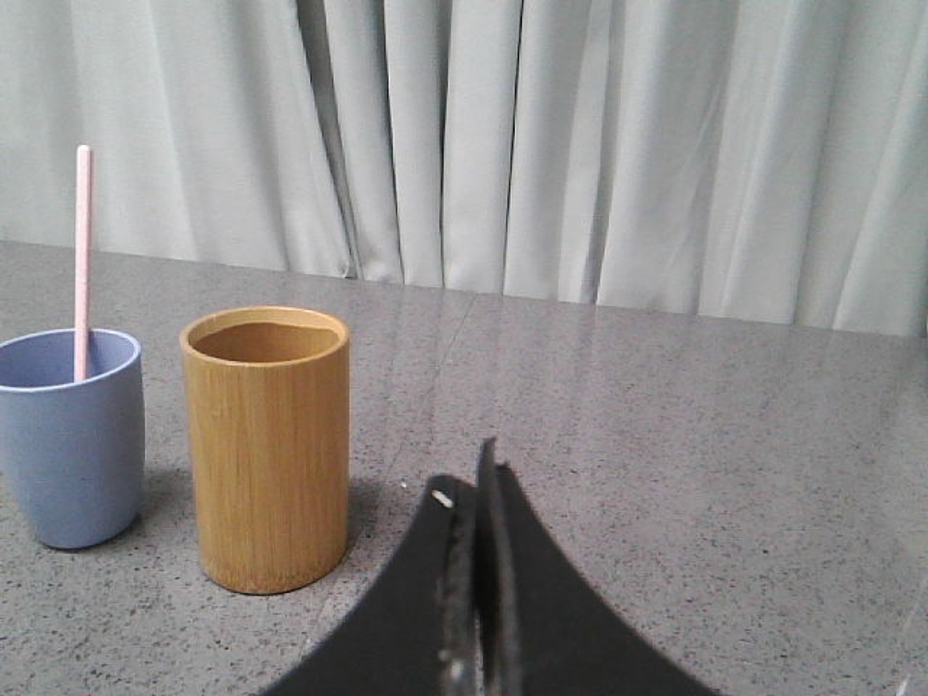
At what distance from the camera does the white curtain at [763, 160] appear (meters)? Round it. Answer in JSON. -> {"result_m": 0.73}
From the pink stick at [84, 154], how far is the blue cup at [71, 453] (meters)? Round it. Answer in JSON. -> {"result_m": 0.16}
